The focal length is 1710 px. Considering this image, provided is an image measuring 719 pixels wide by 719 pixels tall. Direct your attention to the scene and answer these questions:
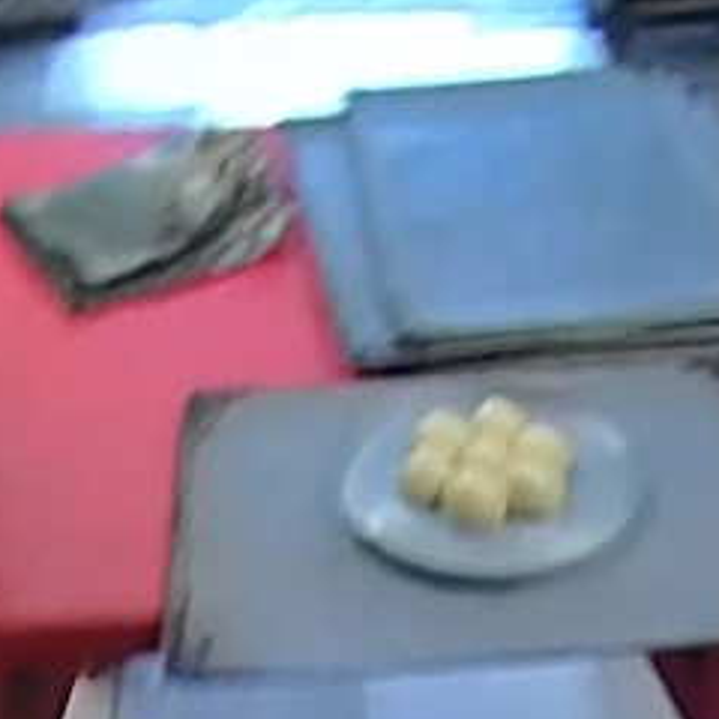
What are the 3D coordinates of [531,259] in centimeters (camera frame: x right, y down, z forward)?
(17.1, -10.0, 168.5)

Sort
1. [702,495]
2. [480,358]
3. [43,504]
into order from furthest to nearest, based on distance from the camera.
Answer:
[43,504]
[480,358]
[702,495]

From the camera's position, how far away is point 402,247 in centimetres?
163.0

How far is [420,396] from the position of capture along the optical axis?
1322 mm

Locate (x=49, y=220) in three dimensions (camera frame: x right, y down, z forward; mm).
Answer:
(-277, -125, 1543)

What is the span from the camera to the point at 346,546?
3.935ft

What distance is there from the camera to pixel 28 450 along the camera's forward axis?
148.7 centimetres

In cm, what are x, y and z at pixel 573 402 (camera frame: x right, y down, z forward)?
(16.0, 3.2, 127.1)

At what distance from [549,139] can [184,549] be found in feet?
2.109

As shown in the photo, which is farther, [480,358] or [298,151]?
[298,151]

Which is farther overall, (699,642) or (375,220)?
(375,220)

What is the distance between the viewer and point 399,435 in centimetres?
127.6

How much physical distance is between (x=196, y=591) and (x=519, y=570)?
8.72 inches

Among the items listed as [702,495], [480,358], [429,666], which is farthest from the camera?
[480,358]

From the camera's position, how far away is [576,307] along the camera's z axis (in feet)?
5.775

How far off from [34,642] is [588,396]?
0.437 m

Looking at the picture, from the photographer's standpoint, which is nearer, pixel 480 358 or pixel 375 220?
pixel 480 358

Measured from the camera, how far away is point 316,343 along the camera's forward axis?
1544 mm

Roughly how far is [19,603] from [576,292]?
0.637 metres

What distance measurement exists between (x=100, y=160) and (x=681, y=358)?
61.3 cm

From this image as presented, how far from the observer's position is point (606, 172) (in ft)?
5.588

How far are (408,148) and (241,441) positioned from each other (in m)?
0.465

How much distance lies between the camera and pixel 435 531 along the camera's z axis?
1195 mm
